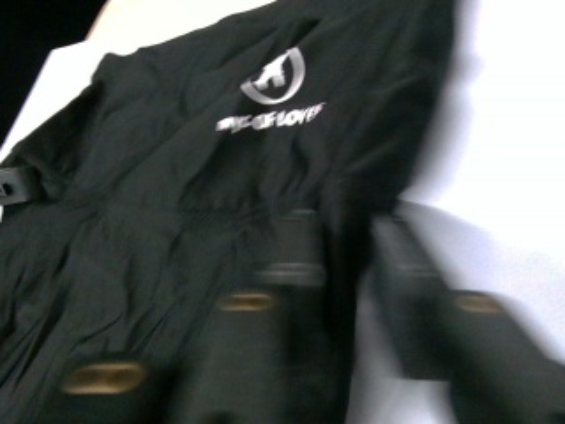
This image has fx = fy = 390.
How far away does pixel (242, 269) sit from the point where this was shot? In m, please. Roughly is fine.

0.17 metres.

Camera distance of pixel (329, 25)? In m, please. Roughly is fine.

0.19 metres.

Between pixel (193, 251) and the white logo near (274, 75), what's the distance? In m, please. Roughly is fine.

0.10 metres.

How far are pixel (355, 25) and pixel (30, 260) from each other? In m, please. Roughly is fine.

0.25 metres.

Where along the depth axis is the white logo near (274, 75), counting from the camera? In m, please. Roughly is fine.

0.20 metres.

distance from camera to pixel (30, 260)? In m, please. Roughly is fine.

0.26 metres.

